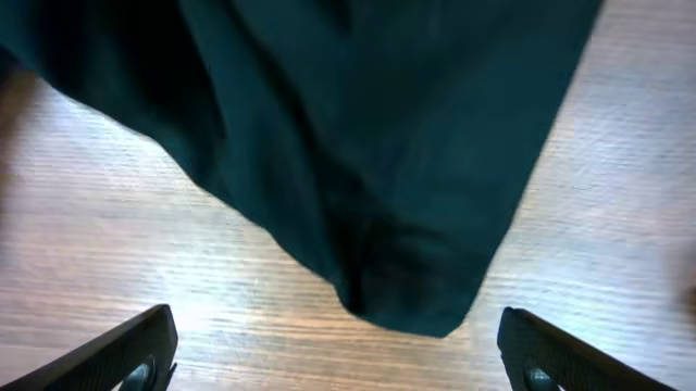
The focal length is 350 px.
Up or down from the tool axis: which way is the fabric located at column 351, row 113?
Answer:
Up
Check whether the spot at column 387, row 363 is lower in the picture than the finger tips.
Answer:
Yes
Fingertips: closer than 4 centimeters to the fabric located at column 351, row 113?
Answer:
No
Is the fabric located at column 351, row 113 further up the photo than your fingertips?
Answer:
Yes
